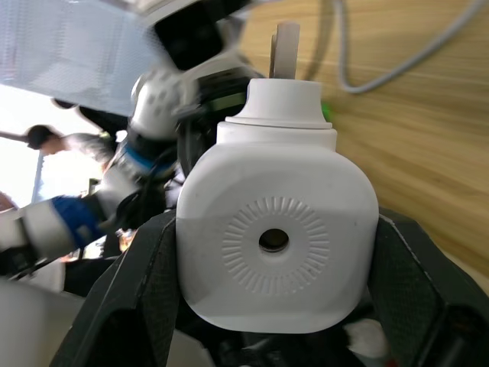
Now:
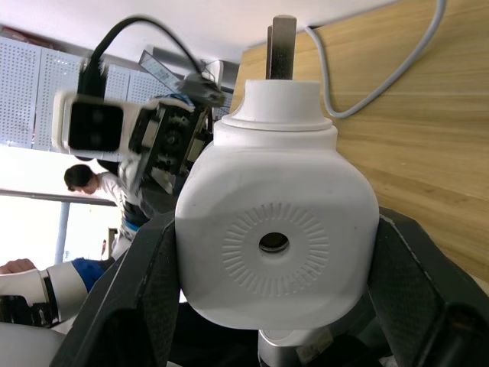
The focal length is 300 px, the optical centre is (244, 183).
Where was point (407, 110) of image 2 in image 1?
[428, 94]
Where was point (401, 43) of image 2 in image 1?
[433, 20]
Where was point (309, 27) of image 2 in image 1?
out of view
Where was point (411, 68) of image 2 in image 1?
[439, 49]
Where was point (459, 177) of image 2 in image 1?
[472, 169]
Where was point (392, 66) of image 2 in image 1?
[418, 45]
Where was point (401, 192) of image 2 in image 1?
[408, 177]
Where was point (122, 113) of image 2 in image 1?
moved
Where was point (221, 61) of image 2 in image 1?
hidden
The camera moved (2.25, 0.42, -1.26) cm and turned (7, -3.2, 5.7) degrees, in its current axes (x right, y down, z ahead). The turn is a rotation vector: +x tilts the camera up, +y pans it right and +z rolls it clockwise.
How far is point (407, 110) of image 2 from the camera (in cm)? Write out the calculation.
Match in image 1: (428, 94)
Lens distortion: small
Without the rotation = (428, 94) rotated by (-7, 3.2, -5.7) degrees = (437, 112)
Shift in x = 437 − 407 = 30 px
Pixels from centre = 437 − 244 = 193 px
Depth = (focal length × move right − pixels from centre × move ahead) / shift = (300 × 2.25 − 193 × (-1.26)) / 30 = (675 − (-243.18)) / 30 = 918.18 / 30 = 30.6 cm
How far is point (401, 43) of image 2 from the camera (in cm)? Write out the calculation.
Match in image 1: (433, 20)
Lens distortion: small
Without the rotation = (433, 20) rotated by (-7, 3.2, -5.7) degrees = (430, 42)
Shift in x = 430 − 401 = 29 px
Pixels from centre = 430 − 244 = 186 px
Depth = (focal length × move right − pixels from centre × move ahead) / shift = (300 × 2.25 − 186 × (-1.26)) / 29 = (675 − (-234.36)) / 29 = 909.36 / 29 = 31.4 cm
